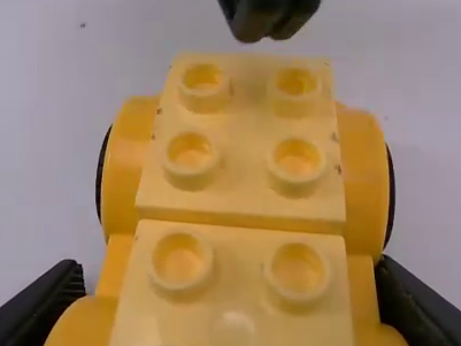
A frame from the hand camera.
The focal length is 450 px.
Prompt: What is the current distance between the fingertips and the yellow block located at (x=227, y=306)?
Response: 3.3 centimeters

